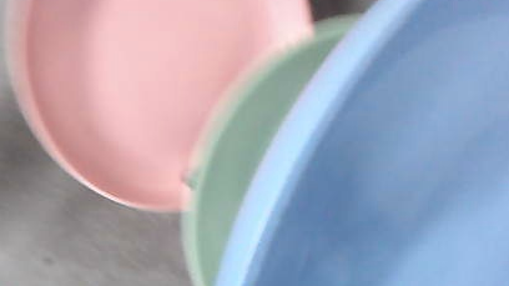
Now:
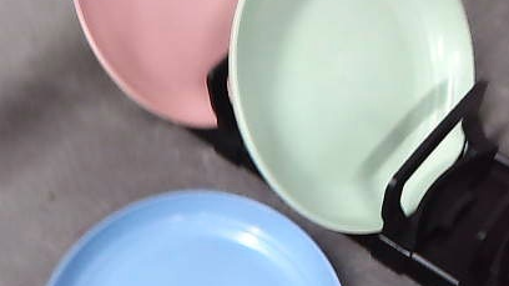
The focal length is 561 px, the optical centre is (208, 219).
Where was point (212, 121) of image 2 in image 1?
[199, 207]
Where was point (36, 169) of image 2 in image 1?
[32, 225]
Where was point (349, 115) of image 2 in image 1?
hidden
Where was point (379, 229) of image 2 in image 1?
out of view
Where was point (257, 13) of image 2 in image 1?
[223, 171]
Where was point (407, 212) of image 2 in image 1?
out of view
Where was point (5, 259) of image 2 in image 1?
out of view
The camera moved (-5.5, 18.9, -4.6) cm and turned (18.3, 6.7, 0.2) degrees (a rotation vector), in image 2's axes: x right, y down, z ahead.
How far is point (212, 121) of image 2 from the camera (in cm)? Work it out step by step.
Same point in image 1: (199, 207)
Lens distortion: small
With the camera's turn undone = (199, 207) rotated by (-18.3, -6.7, -0.2) degrees = (131, 392)
Parallax in y = 392 - 121 = 271 px
Pixels from centre = 392 - 219 = 173 px
Depth = (focal length * move down - pixels from centre * move ahead) / parallax = (561 * 18.9 - 173 * (-4.6)) / 271 = (10602.9 - (-795.8)) / 271 = 11398.7 / 271 = 42.1 cm
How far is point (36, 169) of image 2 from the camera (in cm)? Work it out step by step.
Same point in image 1: (32, 225)
Lens distortion: small
With the camera's turn undone = (32, 225) rotated by (-18.3, -6.7, -0.2) degrees = (-56, 417)
Parallax in y = 417 - 169 = 248 px
Pixels from centre = 417 - 219 = 198 px
Depth = (focal length * move down - pixels from centre * move ahead) / parallax = (561 * 18.9 - 198 * (-4.6)) / 248 = (10602.9 - (-910.8)) / 248 = 11513.7 / 248 = 46.4 cm
